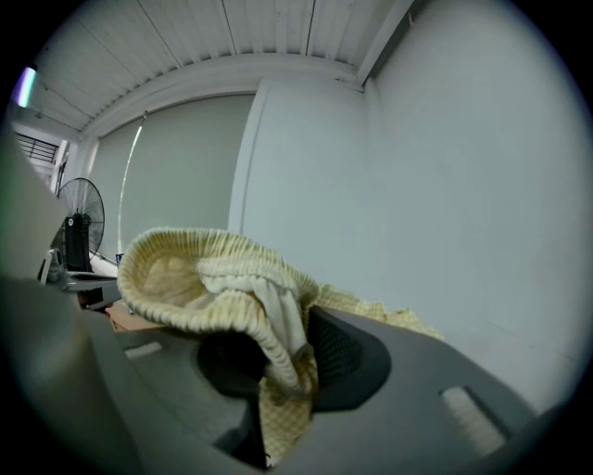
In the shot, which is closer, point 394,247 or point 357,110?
point 394,247

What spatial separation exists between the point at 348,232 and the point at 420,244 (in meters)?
0.50

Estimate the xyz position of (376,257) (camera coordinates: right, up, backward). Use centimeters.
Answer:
(54.8, -14.3, -88.4)

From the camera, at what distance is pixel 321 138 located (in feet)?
3.18

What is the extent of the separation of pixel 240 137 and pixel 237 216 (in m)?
0.77

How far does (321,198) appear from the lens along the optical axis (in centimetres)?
98.3

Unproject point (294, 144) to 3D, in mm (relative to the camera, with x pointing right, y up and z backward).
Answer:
(-22, 707, -960)

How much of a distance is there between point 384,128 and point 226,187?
1372 millimetres

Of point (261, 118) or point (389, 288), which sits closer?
point (389, 288)

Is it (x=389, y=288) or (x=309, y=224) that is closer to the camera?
(x=389, y=288)

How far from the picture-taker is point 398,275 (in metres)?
0.68

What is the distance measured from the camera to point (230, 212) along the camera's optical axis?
0.94 metres

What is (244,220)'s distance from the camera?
962 millimetres

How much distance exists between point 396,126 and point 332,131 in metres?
0.49

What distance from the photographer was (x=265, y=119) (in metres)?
0.94

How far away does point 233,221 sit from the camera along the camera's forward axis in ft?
3.11

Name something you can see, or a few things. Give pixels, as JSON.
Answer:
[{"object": "fan", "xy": [79, 223]}, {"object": "pale yellow checked garment", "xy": [213, 277]}]

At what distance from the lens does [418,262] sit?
56.0cm
